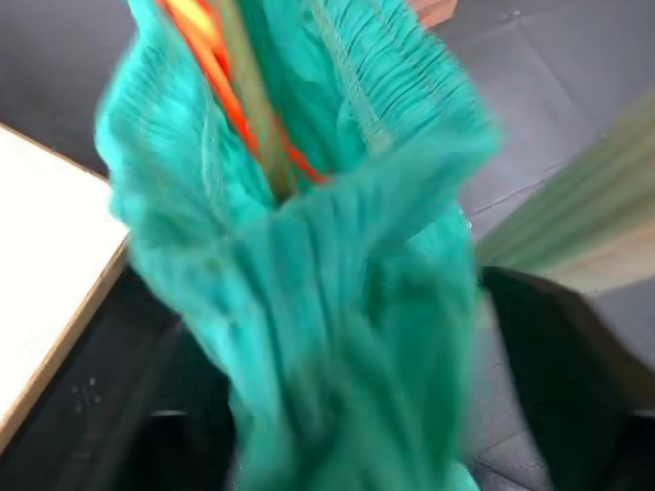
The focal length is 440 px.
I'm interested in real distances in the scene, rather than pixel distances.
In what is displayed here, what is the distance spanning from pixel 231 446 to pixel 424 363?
38 mm

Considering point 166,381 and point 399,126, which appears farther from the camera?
point 399,126

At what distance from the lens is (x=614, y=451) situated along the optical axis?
0.210 ft

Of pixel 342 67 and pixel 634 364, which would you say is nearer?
pixel 634 364

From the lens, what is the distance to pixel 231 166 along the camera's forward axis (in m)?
0.11

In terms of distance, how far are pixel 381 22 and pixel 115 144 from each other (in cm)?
8.0

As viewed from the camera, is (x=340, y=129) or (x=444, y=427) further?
(x=340, y=129)

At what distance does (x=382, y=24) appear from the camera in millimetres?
122

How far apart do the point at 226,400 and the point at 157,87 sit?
0.08 metres

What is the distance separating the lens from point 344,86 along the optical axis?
12.0 cm

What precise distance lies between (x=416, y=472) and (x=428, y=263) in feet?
0.13

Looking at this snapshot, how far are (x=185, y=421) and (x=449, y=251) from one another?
0.06m

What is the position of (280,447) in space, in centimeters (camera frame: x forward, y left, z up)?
(6.9, 0.8, -3.2)

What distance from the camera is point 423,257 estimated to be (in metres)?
0.09

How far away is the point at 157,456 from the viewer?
0.203 ft

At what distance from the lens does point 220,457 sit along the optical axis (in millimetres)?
65

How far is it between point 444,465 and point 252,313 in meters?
0.04

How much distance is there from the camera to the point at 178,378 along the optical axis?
64mm

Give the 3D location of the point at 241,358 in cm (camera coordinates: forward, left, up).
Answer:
(6.7, 1.3, -1.7)

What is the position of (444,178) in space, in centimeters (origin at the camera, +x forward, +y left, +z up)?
(8.9, -2.4, 1.4)

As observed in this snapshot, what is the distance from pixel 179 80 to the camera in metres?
0.11
